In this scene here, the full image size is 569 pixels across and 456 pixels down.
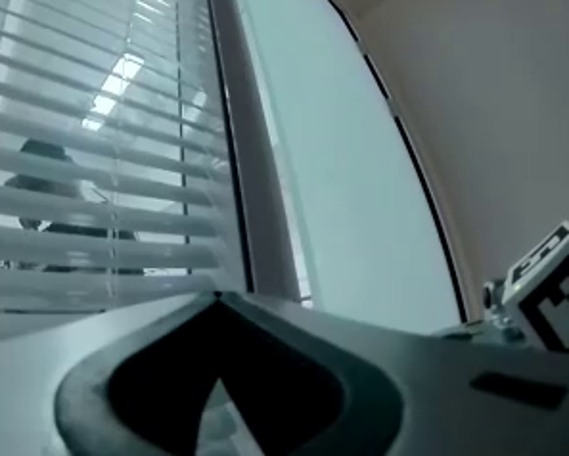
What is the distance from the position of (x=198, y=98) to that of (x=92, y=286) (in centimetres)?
16.9

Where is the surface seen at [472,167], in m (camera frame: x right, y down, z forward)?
(0.789, -0.211, 1.131)

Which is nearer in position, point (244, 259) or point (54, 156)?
point (54, 156)

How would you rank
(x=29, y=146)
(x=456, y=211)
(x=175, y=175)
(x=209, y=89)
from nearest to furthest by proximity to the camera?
(x=29, y=146)
(x=175, y=175)
(x=209, y=89)
(x=456, y=211)

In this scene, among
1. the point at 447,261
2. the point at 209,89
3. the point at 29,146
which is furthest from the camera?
the point at 447,261

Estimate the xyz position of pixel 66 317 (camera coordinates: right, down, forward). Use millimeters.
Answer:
(-109, 53, 127)

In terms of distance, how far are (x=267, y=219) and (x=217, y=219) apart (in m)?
0.04

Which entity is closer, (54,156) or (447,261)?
(54,156)

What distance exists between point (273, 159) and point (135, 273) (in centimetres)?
15.2

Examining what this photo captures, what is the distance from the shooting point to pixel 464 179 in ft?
3.77

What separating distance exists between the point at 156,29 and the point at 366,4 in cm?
186.1

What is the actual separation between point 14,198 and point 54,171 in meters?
0.03

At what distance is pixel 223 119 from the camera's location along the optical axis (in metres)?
0.23

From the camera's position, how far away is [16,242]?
11.4 cm

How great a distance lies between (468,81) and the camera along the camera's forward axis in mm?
1102

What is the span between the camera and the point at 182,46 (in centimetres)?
22.0

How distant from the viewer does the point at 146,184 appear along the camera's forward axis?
0.17m

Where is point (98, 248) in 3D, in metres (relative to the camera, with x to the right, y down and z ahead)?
(-0.101, 0.016, 0.142)

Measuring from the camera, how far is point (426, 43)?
46.90 inches

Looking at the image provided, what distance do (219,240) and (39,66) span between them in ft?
0.56

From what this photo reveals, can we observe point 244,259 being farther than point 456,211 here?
No

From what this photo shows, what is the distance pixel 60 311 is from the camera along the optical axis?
126 mm

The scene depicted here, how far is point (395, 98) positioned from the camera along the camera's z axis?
1.09 meters
